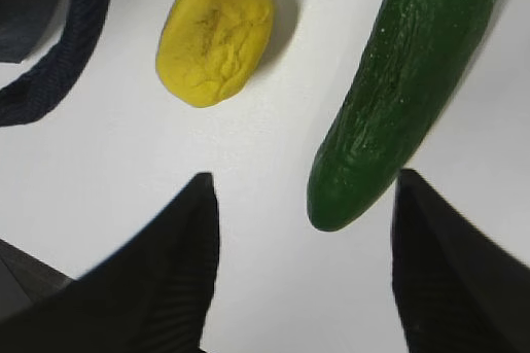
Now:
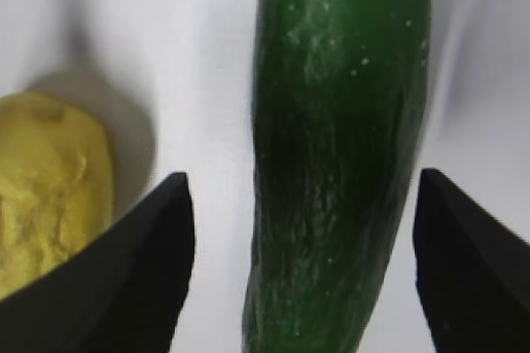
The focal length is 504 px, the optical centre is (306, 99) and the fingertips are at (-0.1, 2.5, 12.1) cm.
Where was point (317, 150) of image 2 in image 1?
[419, 29]
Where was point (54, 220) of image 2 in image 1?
[241, 39]
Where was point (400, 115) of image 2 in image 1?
[470, 28]
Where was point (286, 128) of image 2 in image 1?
[405, 12]
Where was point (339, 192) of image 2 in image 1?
[422, 58]
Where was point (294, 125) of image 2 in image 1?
[411, 11]
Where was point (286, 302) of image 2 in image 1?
[365, 123]
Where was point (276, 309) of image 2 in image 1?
[356, 127]
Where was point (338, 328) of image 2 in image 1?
[389, 153]
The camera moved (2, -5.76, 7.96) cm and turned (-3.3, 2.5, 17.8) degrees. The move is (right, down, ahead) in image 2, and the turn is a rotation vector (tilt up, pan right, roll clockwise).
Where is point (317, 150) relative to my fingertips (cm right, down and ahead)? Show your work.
Match in image 1: (419, 29)
Lens distortion: small
Without the rotation = (419, 29) rotated by (3.3, -2.5, -17.8) degrees = (366, -28)
Shift in y = -28 − 150 = -178 px
Pixels from centre = -28 − 99 = -127 px
Depth = (focal length × move down − pixels from centre × move ahead) / shift = (504 × (-5.76) − (-127) × 7.96) / (-178) = (-2903.04 − (-1010.92)) / (-178) = -1892.12 / (-178) = 10.6 cm
Right of the camera = (x − centre x) × depth / focal length = (317 − 306) × 10.6 / 504 = 0.2 cm
Down from the camera = (y − centre y) × depth / focal length = (150 − 99) × 10.6 / 504 = 1.1 cm
Offset = (right, down, depth) − fingertips = (0.2, 1.1, 10.6) − (-0.1, 2.5, 12.1) = (0.3, -1.4, -1.5) cm
Between the fingers? no
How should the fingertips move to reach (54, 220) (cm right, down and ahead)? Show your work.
Match in image 1: (241, 39)
Lens distortion: small
Without the rotation = (241, 39) rotated by (3.3, -2.5, -17.8) degrees = (198, 36)
Shift in y = 36 − 220 = -184 px
Pixels from centre = 36 − 99 = -63 px
Depth = (focal length × move down − pixels from centre × move ahead) / shift = (504 × (-5.76) − (-63) × 7.96) / (-184) = (-2903.04 − (-501.48)) / (-184) = -2401.56 / (-184) = 13.1 cm
Right of the camera = (x − centre x) × depth / focal length = (54 − 306) × 13.1 / 504 = -6.5 cm
Down from the camera = (y − centre y) × depth / focal length = (220 − 99) × 13.1 / 504 = 3.1 cm
Offset = (right, down, depth) − fingertips = (-6.5, 3.1, 13.1) − (-0.1, 2.5, 12.1) = (-6.4, 0.6, 1.0) cm
Between the fingers? no
